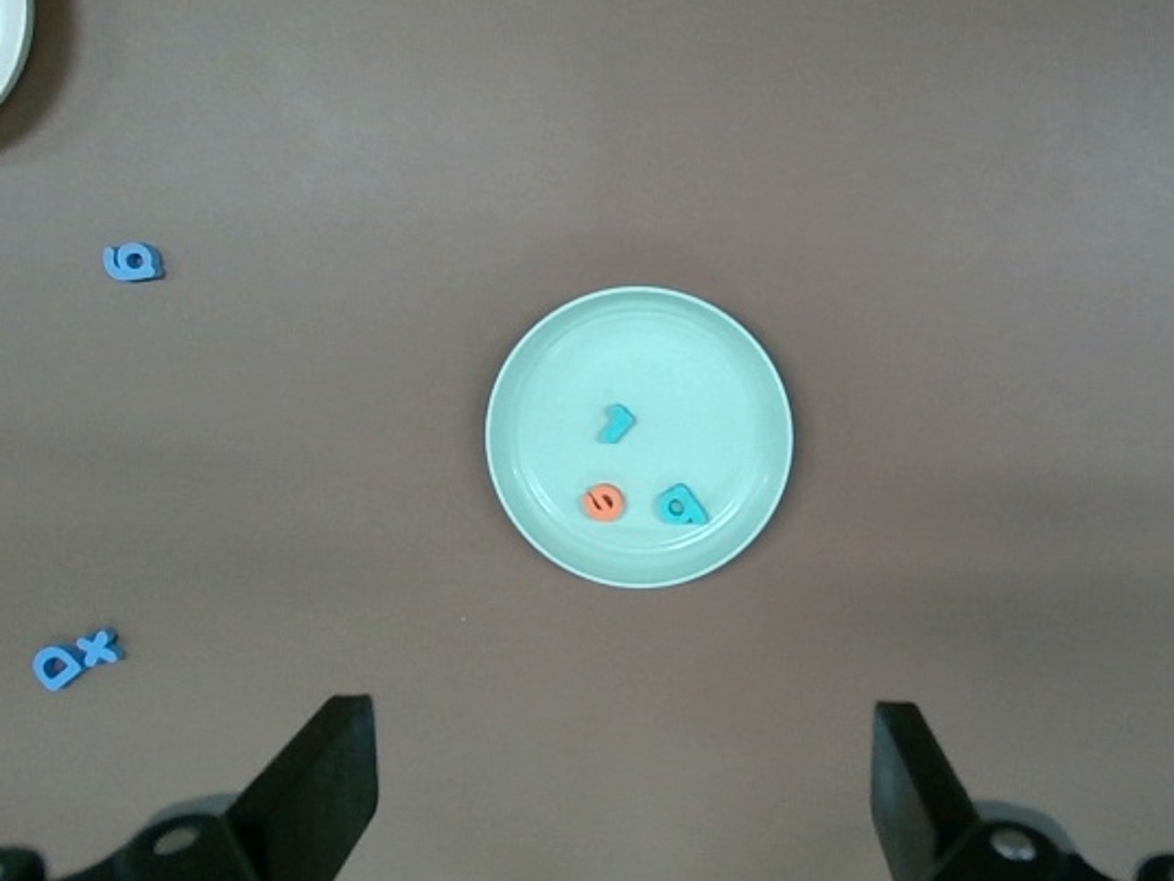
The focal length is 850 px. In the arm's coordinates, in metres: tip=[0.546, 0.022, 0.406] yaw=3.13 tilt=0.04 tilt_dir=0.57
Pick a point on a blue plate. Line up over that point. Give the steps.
Blue plate: at (641, 392)
Going straight down, the gripper lands at: (686, 417)
Gap right in the picture ≈ -0.029 m
Gap up in the picture ≈ 0.017 m
Picture right, in the arm's axes = (cos(yaw), sin(yaw)) = (cos(3.13), sin(3.13)) = (-1.000, 0.012)
Picture up, in the arm's axes = (-sin(yaw), cos(yaw)) = (-0.012, -1.000)
Move = gap right × picture right + gap up × picture up = -0.029 × (-1.000, 0.012) + 0.017 × (-0.012, -1.000) = (0.029, -0.017) m
Target = tip + move = (0.546, 0.022) + (0.029, -0.017) = (0.575, 0.005) m
Length of the move = √(0.029² + (-0.017)²) = 0.034 m
Lined up to begin with (within 0.02 m)? 0.034 ≥ 0.02, so no
